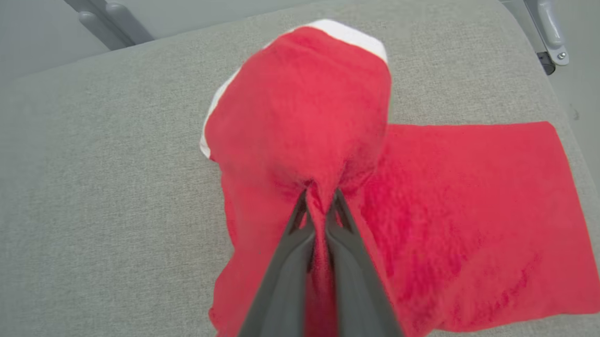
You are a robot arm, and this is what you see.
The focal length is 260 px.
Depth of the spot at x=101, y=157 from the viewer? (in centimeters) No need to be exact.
25 cm
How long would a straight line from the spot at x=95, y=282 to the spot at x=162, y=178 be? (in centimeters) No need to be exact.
10 cm
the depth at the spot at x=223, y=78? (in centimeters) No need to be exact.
27 cm
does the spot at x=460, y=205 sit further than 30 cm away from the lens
No
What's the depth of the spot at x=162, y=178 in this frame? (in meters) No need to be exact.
0.24 m
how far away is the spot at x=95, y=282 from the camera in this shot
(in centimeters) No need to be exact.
22 cm
